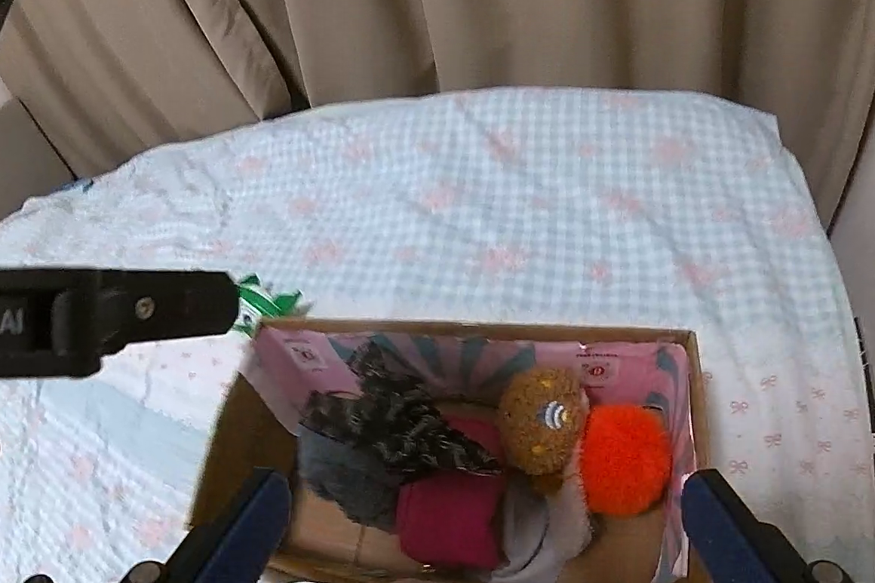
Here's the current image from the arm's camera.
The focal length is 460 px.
For the brown plush toy located at (541, 409), is its width over 2.9 cm?
(A) Yes (B) No
A
How far does the camera sit from the dark patterned cloth located at (395, 419)?
(A) 39 cm (B) 56 cm (C) 27 cm
C
